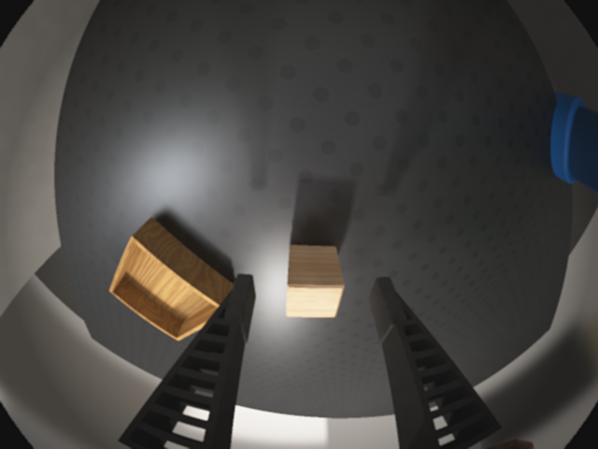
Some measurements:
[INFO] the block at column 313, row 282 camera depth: 10.9 cm
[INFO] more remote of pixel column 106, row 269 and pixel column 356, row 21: pixel column 106, row 269
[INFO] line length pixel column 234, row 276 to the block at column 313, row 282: 7.2 cm
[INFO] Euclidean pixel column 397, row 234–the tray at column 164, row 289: 19.5 cm
